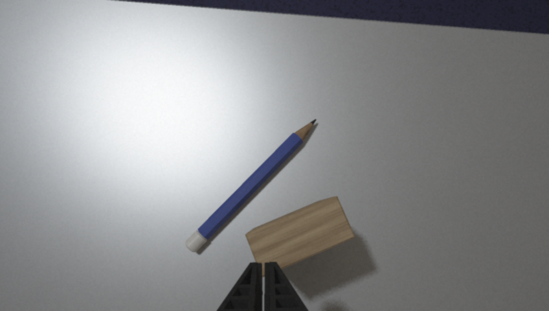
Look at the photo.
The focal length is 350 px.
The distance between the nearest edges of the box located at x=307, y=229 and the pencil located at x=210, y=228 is 0.016 meters.
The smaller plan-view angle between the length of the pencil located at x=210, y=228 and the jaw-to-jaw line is 45 deg.
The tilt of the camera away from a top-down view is 9 deg.
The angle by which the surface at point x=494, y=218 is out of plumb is 90 deg.
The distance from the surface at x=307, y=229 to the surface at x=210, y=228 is 0.082 meters.
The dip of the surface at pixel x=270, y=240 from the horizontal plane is 0 deg.
